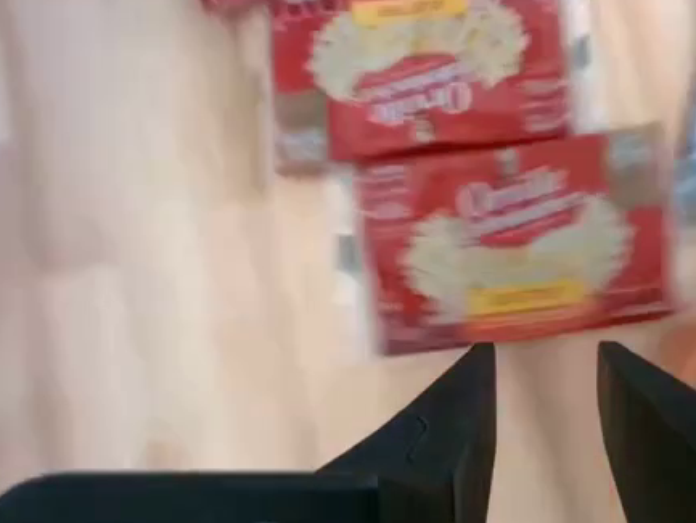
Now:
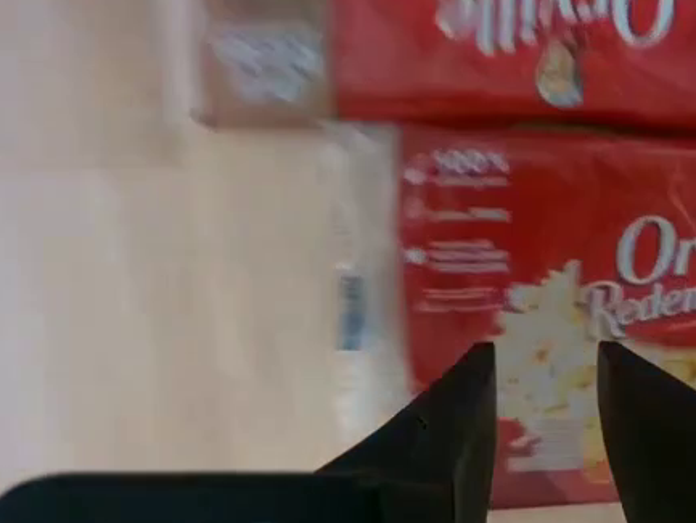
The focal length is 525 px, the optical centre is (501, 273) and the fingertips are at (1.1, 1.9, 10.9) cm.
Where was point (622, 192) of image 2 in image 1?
[458, 174]
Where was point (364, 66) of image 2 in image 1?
[343, 140]
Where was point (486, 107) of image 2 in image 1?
[394, 148]
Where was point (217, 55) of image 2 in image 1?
[283, 145]
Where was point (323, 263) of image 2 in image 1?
[329, 230]
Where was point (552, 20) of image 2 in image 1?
[418, 110]
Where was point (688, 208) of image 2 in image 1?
[491, 176]
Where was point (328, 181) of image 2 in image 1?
[331, 192]
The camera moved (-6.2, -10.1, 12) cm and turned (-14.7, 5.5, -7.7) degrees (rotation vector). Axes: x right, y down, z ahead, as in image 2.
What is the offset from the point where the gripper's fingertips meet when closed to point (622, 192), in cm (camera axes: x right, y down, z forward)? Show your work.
Match in image 1: (458, 174)
Lens distortion: small
With the camera's turn undone = (458, 174) rotated by (14.7, -5.5, 7.7) degrees = (425, 13)
Parallax in x = 425 − 622 = -197 px
Pixels from centre = 425 − 501 = -76 px
Depth = (focal length × move right − pixels from centre × move ahead) / parallax = (525 × (-6.2) − (-76) × 12) / (-197) = (-3255 − (-912)) / (-197) = -2343 / (-197) = 11.9 cm
Right of the camera = (x − centre x) × depth / focal length = (622 − 501) × 11.9 / 525 = 2.7 cm
Down from the camera = (y − centre y) × depth / focal length = (192 − 273) × 11.9 / 525 = -1.8 cm
From the fingertips = (right, down, depth) − fingertips = (2.7, -1.8, 11.9) − (1.1, 1.9, 10.9) = (1.6, -3.7, 1.0) cm
Would closing now pinch that exact spot? no
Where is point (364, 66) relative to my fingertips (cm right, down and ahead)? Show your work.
Match in image 1: (343, 140)
Lens distortion: small
With the camera's turn undone = (343, 140) rotated by (14.7, -5.5, 7.7) degrees = (296, -53)
Parallax in y = -53 − 66 = -119 px
Pixels from centre = -53 − 273 = -326 px
Depth = (focal length × move down − pixels from centre × move ahead) / parallax = (525 × (-10.1) − (-326) × 12) / (-119) = (-5302.5 − (-3912)) / (-119) = -1390.5 / (-119) = 11.7 cm
Right of the camera = (x − centre x) × depth / focal length = (364 − 501) × 11.7 / 525 = -3.1 cm
Down from the camera = (y − centre y) × depth / focal length = (66 − 273) × 11.7 / 525 = -4.6 cm
From the fingertips = (right, down, depth) − fingertips = (-3.1, -4.6, 11.7) − (1.1, 1.9, 10.9) = (-4.2, -6.5, 0.8) cm
Would closing now pinch that exact spot? no
